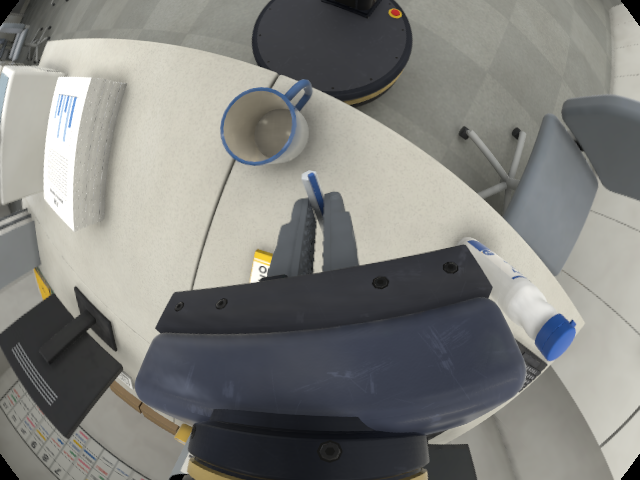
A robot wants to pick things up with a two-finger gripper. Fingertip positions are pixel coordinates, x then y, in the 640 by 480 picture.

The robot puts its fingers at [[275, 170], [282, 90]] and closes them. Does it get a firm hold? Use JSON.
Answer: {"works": true}

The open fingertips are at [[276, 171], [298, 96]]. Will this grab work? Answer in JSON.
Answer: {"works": true}

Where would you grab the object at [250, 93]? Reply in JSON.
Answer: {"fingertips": [[282, 101], [285, 166]]}

